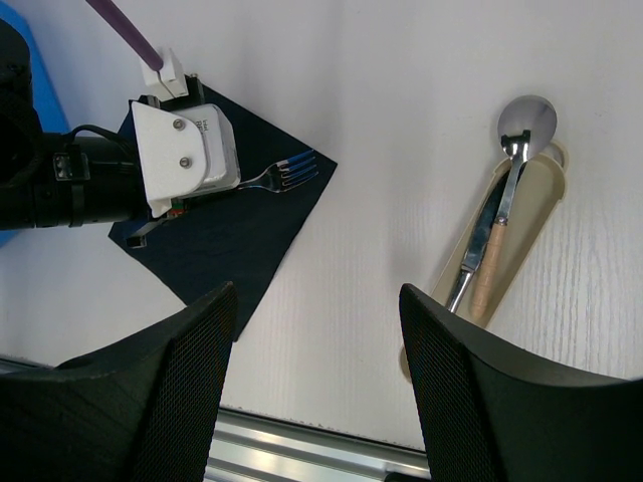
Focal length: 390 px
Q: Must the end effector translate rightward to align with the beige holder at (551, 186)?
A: yep
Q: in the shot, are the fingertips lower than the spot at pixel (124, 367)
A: nope
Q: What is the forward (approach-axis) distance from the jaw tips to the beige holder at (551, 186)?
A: 0.130 m
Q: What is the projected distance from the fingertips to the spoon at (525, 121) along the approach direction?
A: 0.167 m
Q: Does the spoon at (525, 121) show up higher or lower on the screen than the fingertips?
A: higher
